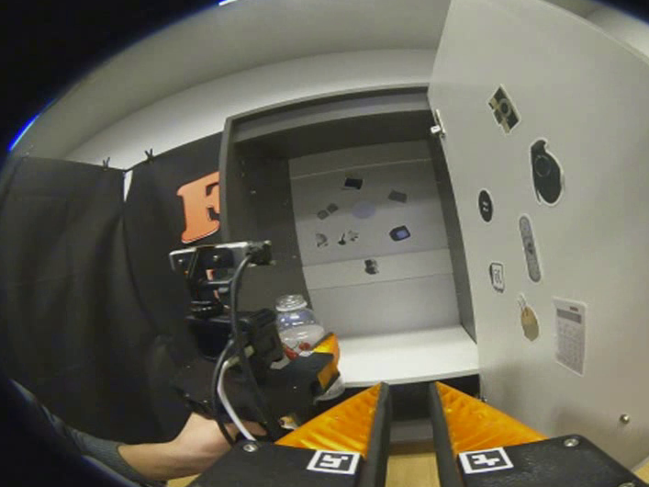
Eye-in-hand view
depth of the surface at x=437, y=302 (millimetres)	786
depth of the surface at x=350, y=210 (millimetres)	832
depth of the surface at x=329, y=202 (millimetres)	841
depth of the surface at x=559, y=148 (millimetres)	127
depth of the surface at x=178, y=314 (millimetres)	1062
depth of the surface at x=374, y=266 (millimetres)	822
depth of the surface at x=408, y=103 (millimetres)	493
